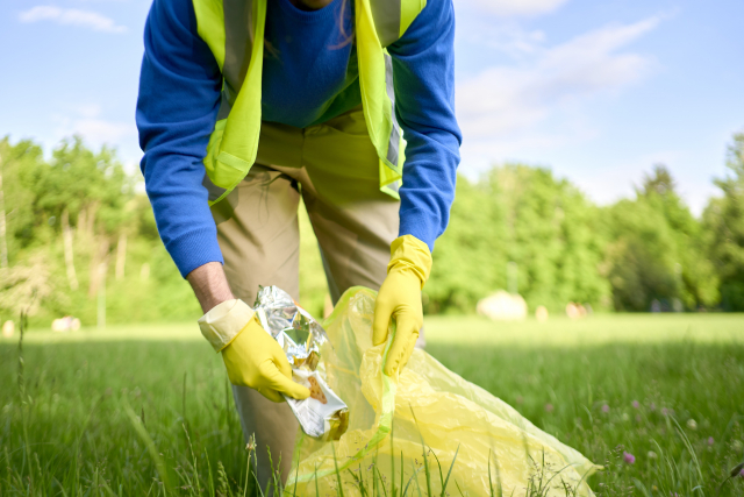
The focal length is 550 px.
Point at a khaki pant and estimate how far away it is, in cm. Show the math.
Location: (274, 238)
Edges: (260, 482), (334, 119)
Size in the image = sqrt((334 - 260)**2 + (482 - 119)**2) = 370 px
Actual size ~ 67.1 cm
Depth = focal length * actual size / size in the image = 550 * 67.1 / 370 = 99.7 cm
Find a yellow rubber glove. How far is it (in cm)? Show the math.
Location: (401, 300)
Edges: (390, 375), (412, 236)
Size in the image = sqrt((412 - 390)**2 + (375 - 236)**2) = 141 px
Actual size ~ 20.7 cm
Depth = focal length * actual size / size in the image = 550 * 20.7 / 141 = 80.7 cm
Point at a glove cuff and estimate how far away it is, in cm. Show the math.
Location: (224, 322)
Edges: (205, 338), (247, 304)
Size in the image = sqrt((247 - 205)**2 + (338 - 304)**2) = 54 px
Actual size ~ 7.4 cm
Depth = focal length * actual size / size in the image = 550 * 7.4 / 54 = 75.4 cm
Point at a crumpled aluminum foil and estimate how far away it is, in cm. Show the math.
Location: (301, 360)
Edges: (272, 286), (334, 439)
Size in the image = sqrt((334 - 272)**2 + (439 - 286)**2) = 165 px
Actual size ~ 23.6 cm
Depth = focal length * actual size / size in the image = 550 * 23.6 / 165 = 78.7 cm
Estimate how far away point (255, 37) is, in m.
0.80
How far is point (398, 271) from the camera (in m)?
0.83
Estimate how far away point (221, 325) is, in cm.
75.3
